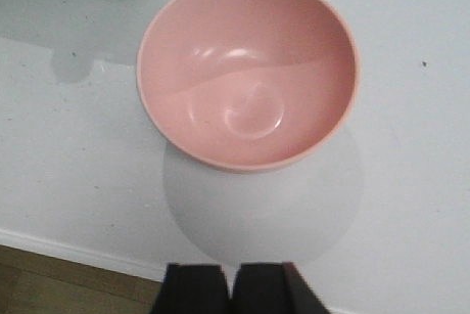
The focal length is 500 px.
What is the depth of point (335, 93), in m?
0.32
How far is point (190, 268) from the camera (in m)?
0.10
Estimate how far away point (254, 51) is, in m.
0.36
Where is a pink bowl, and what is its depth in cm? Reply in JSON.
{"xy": [246, 75], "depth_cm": 35.8}
